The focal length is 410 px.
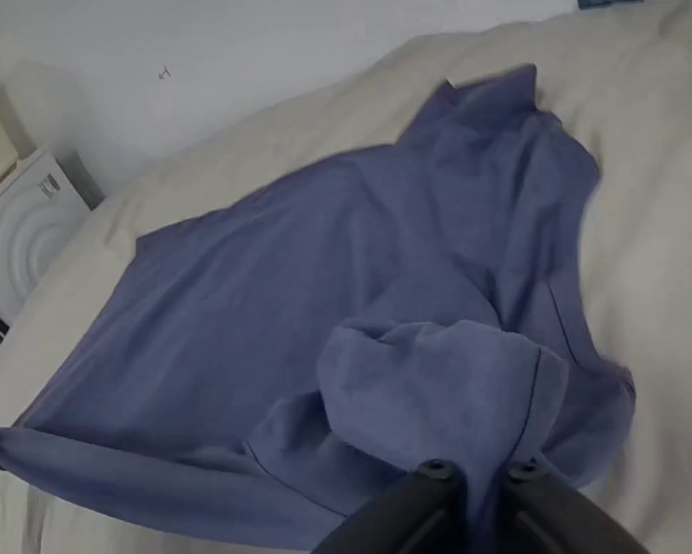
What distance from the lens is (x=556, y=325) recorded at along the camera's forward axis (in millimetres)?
202

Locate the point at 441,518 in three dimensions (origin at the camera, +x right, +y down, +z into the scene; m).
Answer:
(0.017, 0.052, 0.076)

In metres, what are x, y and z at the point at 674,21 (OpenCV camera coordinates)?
(0.507, -0.443, 0.424)

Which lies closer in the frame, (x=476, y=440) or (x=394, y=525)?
(x=394, y=525)

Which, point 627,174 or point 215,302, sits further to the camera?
point 215,302

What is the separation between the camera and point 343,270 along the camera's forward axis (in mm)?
314

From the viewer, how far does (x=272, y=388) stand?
0.274 meters

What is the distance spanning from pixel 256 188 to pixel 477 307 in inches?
17.35

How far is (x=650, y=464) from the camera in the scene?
13.4cm

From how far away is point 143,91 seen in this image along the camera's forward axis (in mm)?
1217

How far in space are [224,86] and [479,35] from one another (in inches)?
30.07

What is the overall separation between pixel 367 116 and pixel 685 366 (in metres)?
0.567

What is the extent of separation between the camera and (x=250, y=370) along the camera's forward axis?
29.4 cm

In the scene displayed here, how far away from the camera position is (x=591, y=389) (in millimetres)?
162

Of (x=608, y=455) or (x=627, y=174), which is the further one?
(x=627, y=174)

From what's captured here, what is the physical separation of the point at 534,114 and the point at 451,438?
0.357 metres

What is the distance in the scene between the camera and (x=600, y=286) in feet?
0.692

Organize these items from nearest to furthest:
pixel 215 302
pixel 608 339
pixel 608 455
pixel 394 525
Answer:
pixel 394 525 → pixel 608 455 → pixel 608 339 → pixel 215 302

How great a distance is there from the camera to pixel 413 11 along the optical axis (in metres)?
0.880

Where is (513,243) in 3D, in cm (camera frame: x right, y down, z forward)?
(11.0, -2.2, 25.2)

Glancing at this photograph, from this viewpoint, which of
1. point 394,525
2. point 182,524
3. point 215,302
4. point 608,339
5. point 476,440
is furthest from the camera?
point 215,302

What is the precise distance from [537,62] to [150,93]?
4.021ft

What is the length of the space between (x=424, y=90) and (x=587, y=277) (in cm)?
48.1
